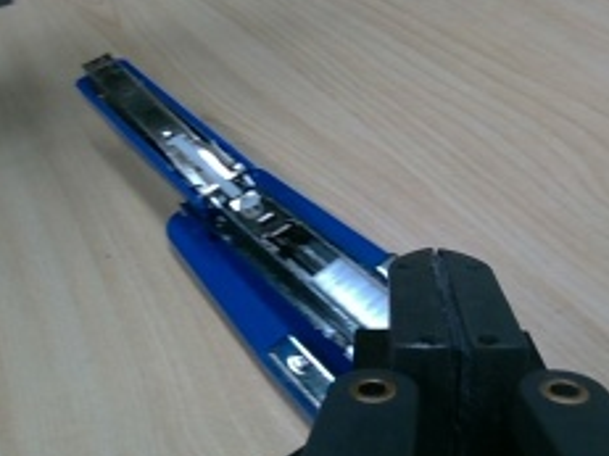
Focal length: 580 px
Q: What depth does the camera see the stapler @ [225, 193] at, in mm? Number only.
A: 207
Q: How far away does point [486, 362] sit from the point where this was shot, in mm? Number only.
A: 72
Q: Which has more distance from the camera: point [146, 394] or point [61, 222]?
A: point [61, 222]
Q: Pick the farther one: point [40, 9] or point [90, 88].
A: point [40, 9]
Q: What's the distance from my viewpoint to point [460, 438], in mm? Number only.
A: 73
Q: Along the viewing direction, how far away is point [330, 330], in mm? Number only.
A: 163
Q: What's the as-the-crow-flies distance from point [460, 438] to the stapler @ [225, 193], in mm? Number only.
A: 148
Q: From point [40, 9], how far is point [61, 222], in mm? Number only.
A: 242
